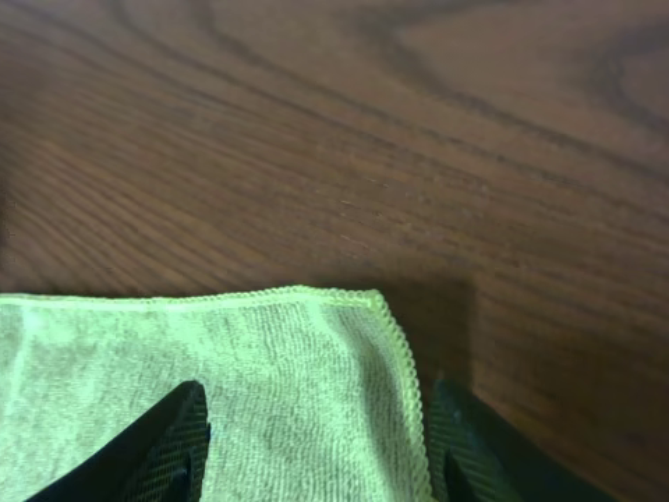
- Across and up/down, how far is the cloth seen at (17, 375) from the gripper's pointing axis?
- Go 12.2 cm to the left and 5.4 cm down.
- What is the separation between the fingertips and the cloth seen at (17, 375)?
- 15.3 cm, roughly.
